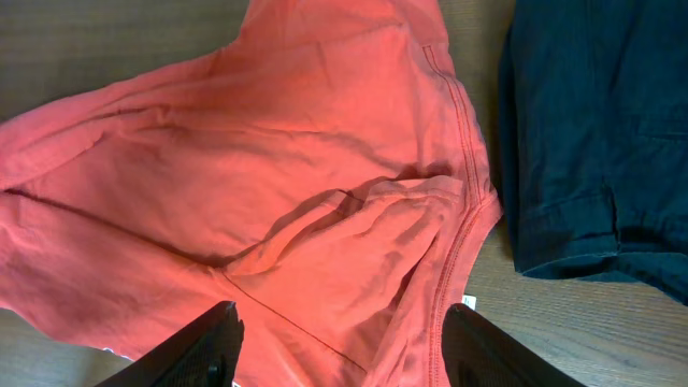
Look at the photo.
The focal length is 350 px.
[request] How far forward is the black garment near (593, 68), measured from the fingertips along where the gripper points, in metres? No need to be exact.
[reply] 0.18 metres or so.
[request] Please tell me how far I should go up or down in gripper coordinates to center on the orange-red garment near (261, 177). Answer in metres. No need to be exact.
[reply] It's 0.06 metres down in the gripper's frame.
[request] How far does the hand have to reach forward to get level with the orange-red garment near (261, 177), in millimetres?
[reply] That'd be 242 millimetres.
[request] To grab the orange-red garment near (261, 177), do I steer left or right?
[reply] Left, judging by the image.
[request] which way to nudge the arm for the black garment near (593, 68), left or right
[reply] Right.
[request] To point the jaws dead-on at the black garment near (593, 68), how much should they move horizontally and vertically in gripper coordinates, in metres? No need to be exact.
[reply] Move 0.17 metres right and 0.05 metres up.
